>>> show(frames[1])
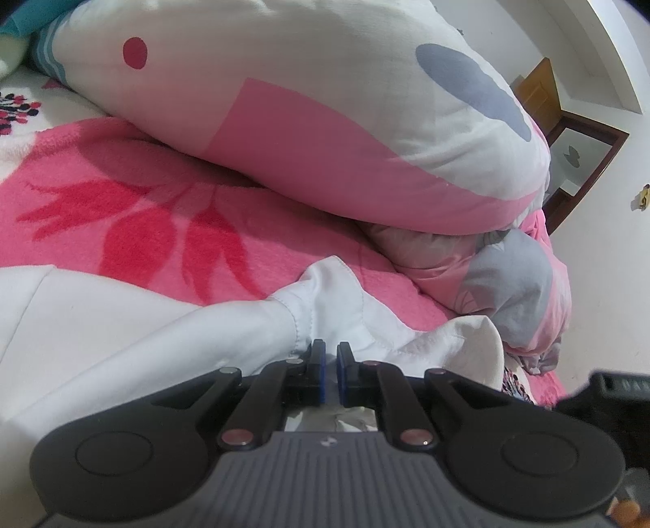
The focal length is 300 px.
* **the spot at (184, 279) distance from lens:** 13 cm
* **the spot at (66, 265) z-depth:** 9 cm
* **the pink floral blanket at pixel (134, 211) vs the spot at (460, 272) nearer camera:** the pink floral blanket at pixel (134, 211)
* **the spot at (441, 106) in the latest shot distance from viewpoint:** 16 cm
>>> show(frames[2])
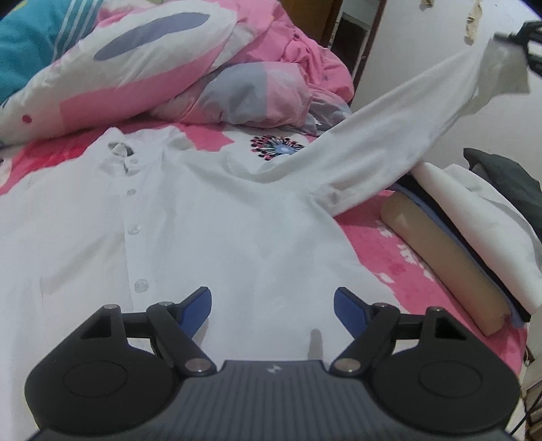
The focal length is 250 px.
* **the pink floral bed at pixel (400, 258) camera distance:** 29 cm
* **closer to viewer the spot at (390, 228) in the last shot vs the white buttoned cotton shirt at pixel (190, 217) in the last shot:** the white buttoned cotton shirt at pixel (190, 217) in the last shot
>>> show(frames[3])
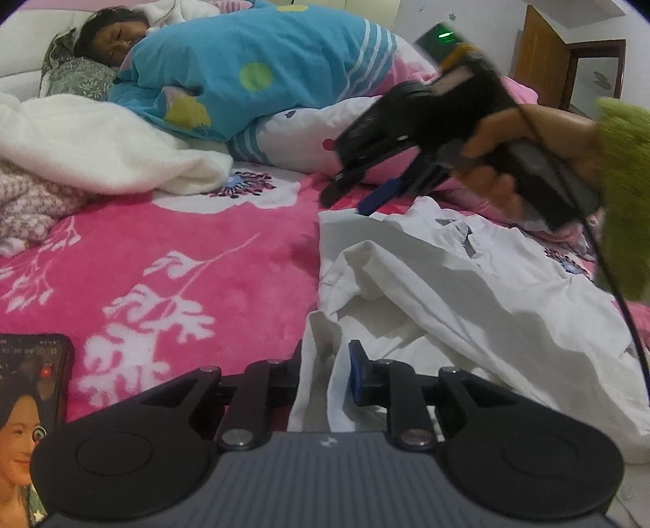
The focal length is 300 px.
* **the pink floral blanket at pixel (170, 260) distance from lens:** 21 cm
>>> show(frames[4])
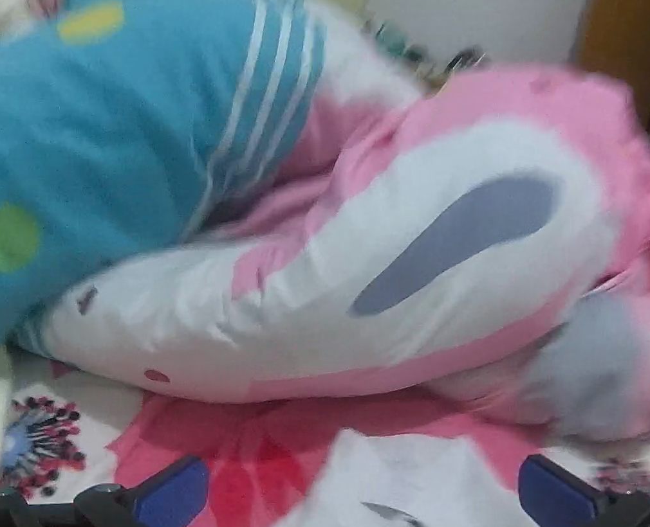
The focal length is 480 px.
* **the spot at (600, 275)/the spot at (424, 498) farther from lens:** the spot at (600, 275)
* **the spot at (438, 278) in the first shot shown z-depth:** 31 cm
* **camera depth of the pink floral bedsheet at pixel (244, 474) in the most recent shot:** 34 cm
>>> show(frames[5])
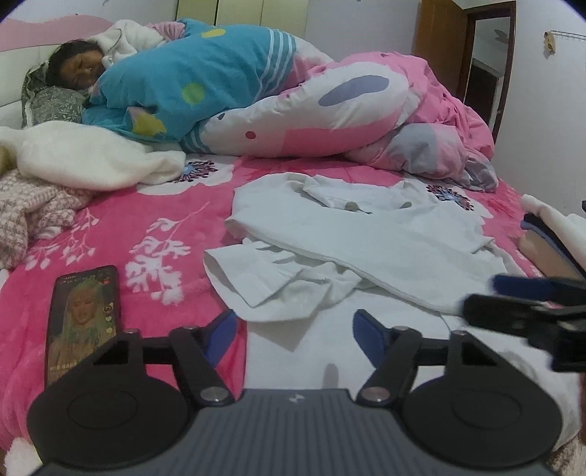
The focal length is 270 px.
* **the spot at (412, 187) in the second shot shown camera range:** 31 cm
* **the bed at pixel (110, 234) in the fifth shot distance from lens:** 30 cm
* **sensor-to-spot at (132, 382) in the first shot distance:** 8 cm
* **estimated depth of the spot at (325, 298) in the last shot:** 24 cm
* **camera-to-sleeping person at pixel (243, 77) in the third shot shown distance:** 37 cm
